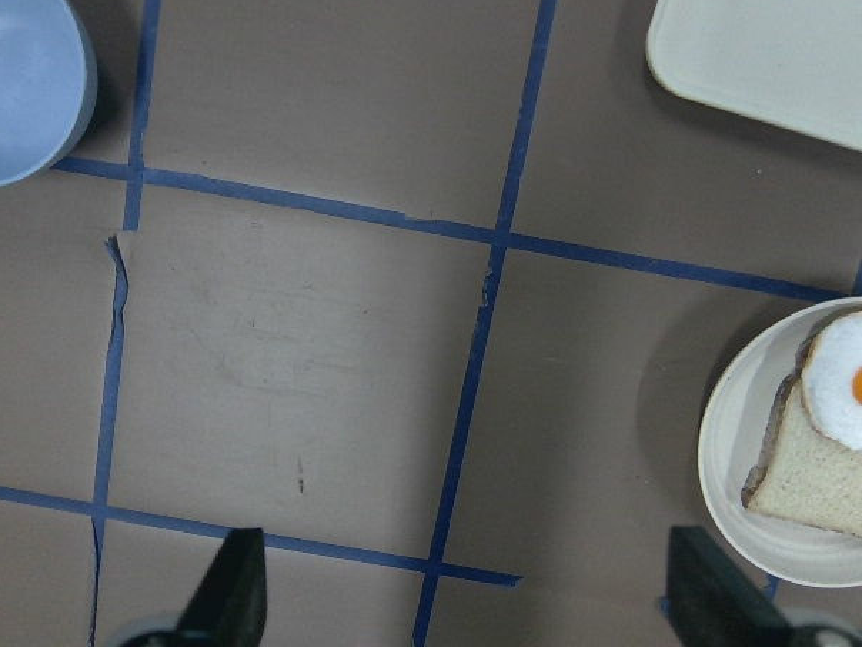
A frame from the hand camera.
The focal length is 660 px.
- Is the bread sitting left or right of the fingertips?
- Right
